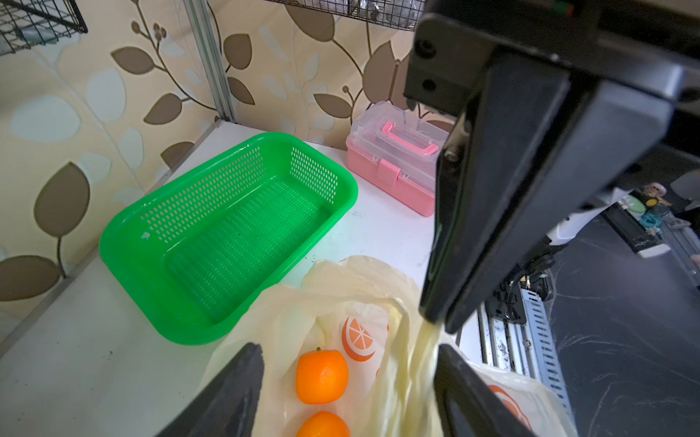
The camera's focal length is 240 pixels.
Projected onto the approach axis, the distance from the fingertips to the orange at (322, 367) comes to 14.6 cm.
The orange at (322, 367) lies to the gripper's left.
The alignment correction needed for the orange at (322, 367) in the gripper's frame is 3.6 cm left and 23.0 cm down.
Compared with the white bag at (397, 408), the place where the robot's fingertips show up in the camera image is higher.
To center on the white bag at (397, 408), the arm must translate right.
